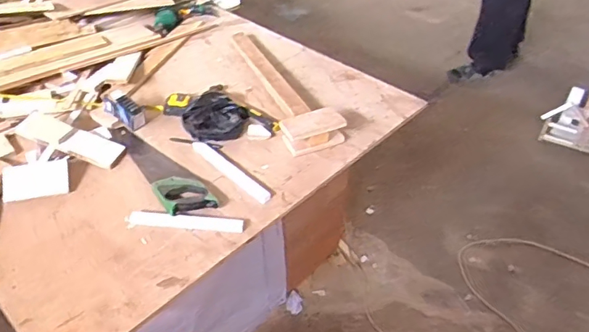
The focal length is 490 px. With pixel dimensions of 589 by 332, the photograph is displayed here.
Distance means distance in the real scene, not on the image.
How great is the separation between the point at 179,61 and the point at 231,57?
0.180 meters

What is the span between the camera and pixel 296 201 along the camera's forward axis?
117.1cm

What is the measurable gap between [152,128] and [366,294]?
1.115 metres

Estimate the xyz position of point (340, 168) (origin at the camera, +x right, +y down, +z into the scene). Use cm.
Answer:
(11.8, 0.5, 127.2)

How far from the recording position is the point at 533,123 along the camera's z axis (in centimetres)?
261.2

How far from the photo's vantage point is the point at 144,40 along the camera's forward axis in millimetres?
1732

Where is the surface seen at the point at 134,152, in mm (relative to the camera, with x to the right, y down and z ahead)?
(-435, -36, 1307)

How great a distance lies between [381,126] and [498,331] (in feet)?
3.196

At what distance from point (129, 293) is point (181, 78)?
0.825 metres

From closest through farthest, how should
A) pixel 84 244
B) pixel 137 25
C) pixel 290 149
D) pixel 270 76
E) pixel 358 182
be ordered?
pixel 84 244 < pixel 290 149 < pixel 270 76 < pixel 137 25 < pixel 358 182

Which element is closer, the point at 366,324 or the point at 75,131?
the point at 75,131

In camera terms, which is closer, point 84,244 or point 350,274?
point 84,244

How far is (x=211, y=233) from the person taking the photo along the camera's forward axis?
1.101 meters

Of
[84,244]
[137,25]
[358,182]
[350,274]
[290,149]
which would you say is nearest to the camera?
[84,244]

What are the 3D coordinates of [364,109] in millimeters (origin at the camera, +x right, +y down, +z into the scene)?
(216, -174, 1505)

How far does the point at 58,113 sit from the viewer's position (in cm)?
135.6

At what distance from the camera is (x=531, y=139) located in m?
2.665

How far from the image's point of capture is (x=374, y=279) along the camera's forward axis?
6.573ft

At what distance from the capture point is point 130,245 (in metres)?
1.085

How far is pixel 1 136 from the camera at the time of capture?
1316mm

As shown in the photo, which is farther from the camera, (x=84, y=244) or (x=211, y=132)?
(x=211, y=132)

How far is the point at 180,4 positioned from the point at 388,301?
4.829 ft

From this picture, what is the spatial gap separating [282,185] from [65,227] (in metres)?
0.531
